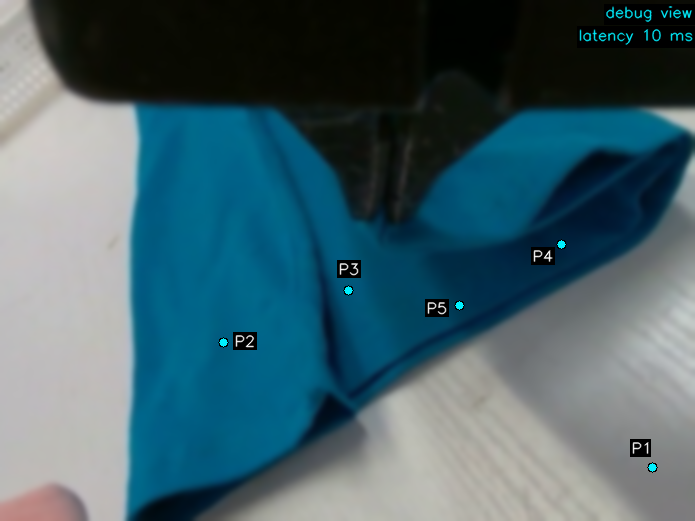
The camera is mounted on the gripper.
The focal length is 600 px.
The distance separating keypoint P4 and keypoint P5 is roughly 3.7 centimetres.
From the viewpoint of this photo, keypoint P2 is 24.0 centimetres away.
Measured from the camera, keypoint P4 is 18.4 centimetres away.
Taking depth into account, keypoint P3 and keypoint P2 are 5.7 centimetres apart.
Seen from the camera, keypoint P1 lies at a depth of 13.7 centimetres.
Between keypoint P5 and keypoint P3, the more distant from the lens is keypoint P3.
